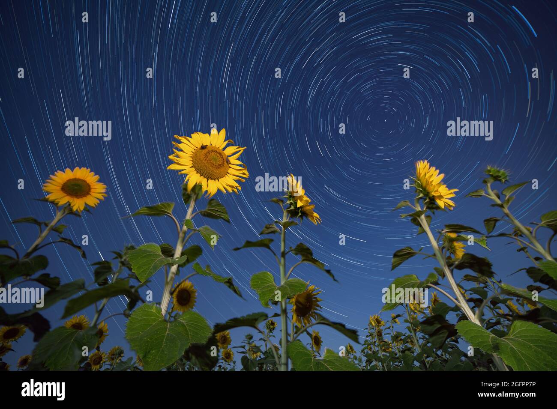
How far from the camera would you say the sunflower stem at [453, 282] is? 80 cm
